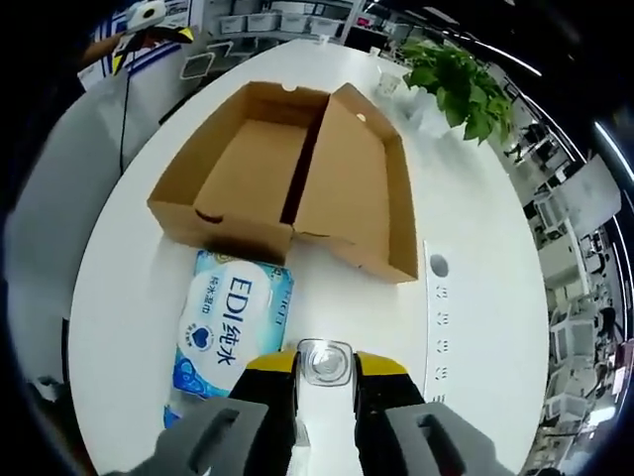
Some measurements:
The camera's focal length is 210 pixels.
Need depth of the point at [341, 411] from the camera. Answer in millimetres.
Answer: 195
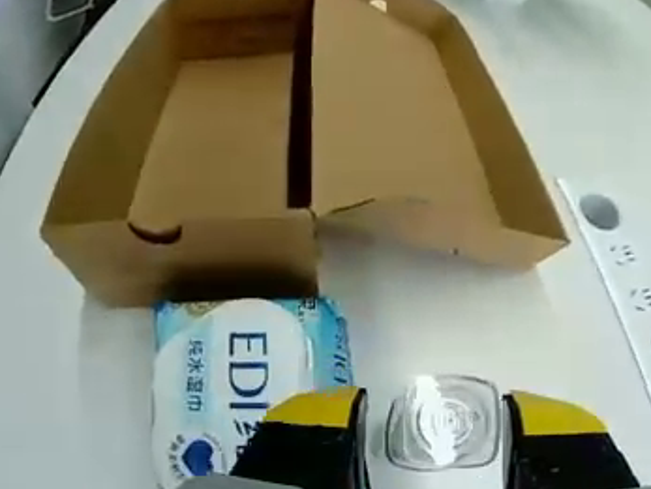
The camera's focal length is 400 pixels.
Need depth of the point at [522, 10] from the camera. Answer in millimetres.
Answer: 490
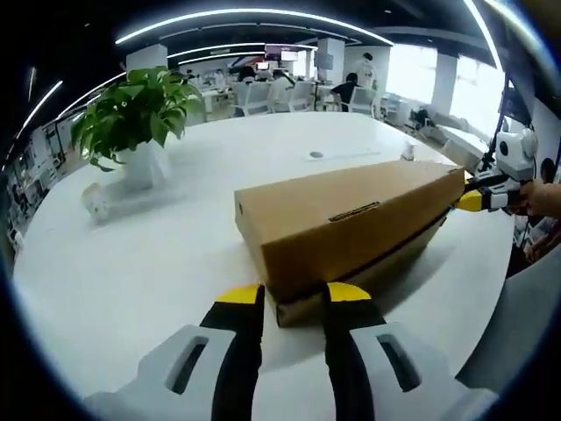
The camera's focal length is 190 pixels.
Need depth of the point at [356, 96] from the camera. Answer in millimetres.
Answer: 2537
